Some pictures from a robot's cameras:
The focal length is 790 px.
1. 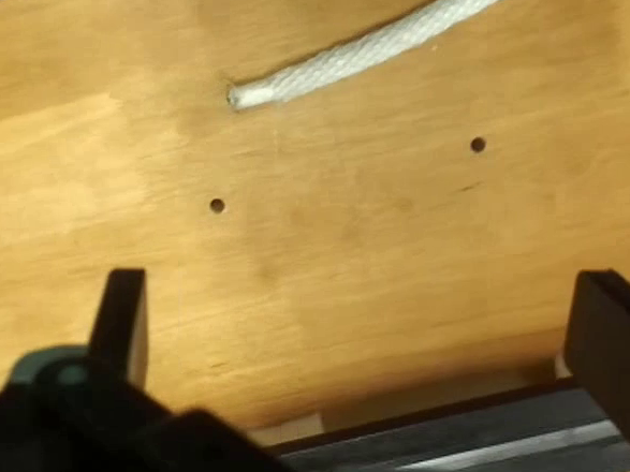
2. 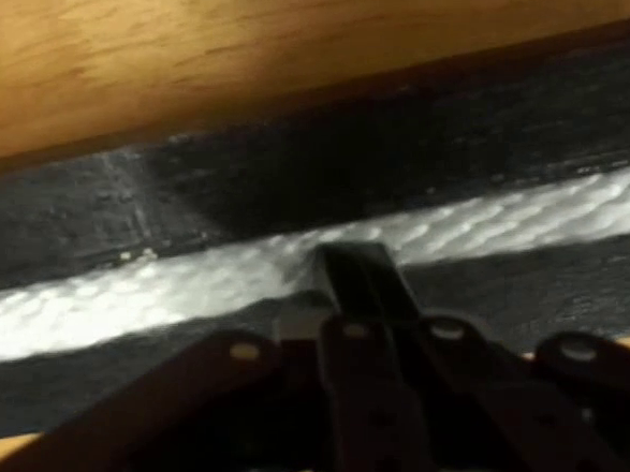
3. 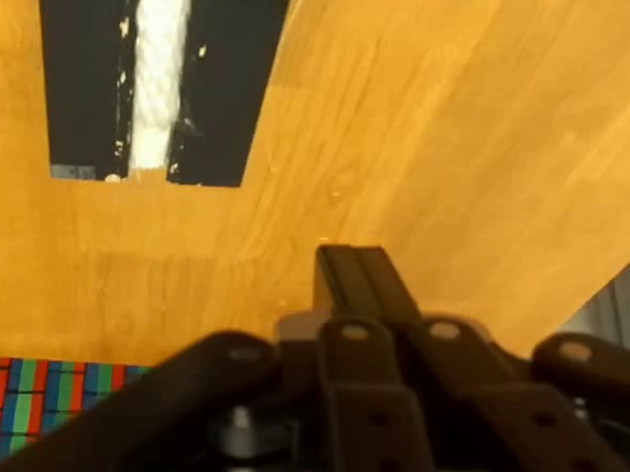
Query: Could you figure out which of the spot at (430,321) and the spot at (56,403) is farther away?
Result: the spot at (56,403)
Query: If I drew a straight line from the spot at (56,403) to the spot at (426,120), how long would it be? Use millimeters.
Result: 593 mm
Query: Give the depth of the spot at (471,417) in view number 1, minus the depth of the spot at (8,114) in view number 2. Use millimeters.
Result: 276 mm
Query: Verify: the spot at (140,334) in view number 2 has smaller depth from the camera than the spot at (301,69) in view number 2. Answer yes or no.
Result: yes
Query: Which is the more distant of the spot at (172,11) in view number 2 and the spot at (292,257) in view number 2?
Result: the spot at (172,11) in view number 2
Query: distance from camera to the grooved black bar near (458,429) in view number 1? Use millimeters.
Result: 486 mm
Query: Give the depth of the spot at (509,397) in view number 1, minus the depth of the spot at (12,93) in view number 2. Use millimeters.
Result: 283 mm
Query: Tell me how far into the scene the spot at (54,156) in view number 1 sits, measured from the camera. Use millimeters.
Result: 460 mm
